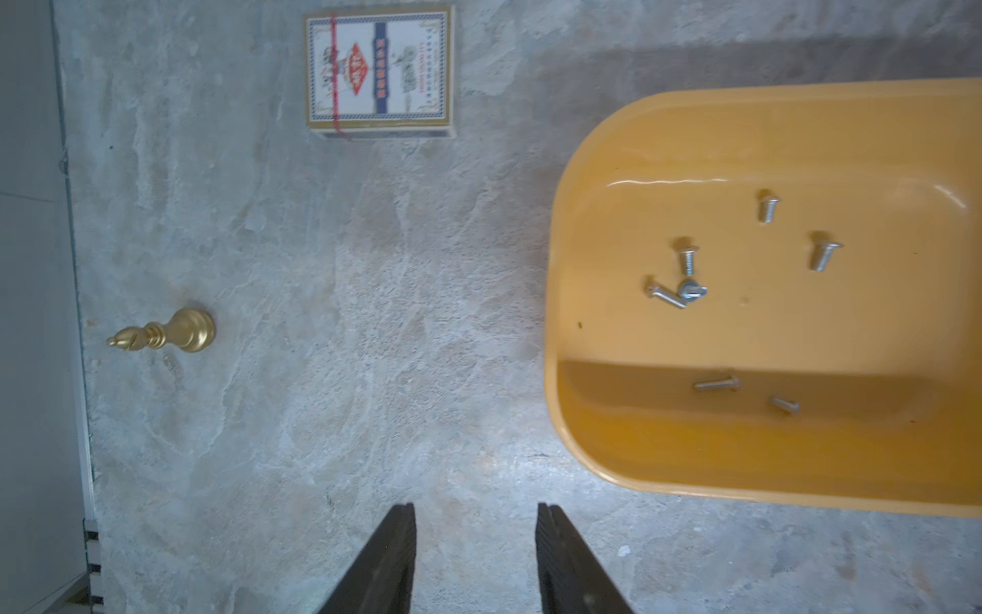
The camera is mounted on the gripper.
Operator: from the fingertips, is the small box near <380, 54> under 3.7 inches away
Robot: No
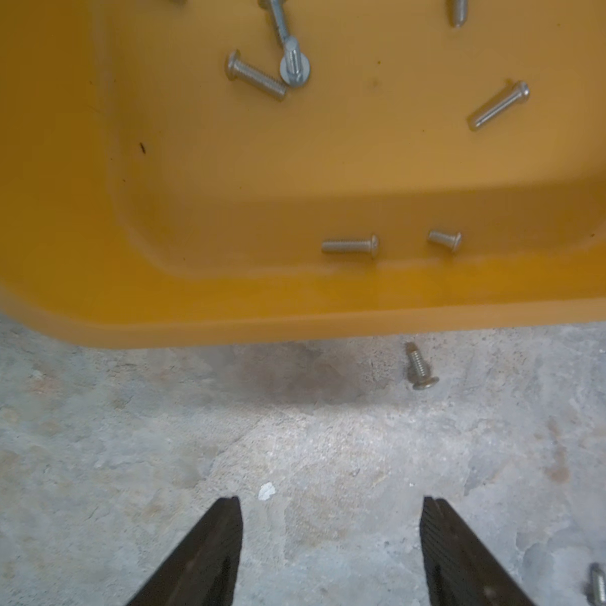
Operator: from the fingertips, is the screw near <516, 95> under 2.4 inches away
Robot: No
